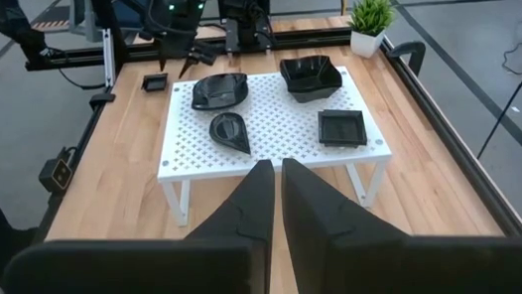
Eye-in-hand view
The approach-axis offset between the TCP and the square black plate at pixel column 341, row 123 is 33.1 cm.
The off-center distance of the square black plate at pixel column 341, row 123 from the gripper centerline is 12.1 cm to the right.
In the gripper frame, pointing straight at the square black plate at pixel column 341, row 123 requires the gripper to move down.
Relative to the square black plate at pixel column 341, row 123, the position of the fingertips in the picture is lower.
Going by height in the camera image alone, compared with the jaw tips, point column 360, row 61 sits higher.
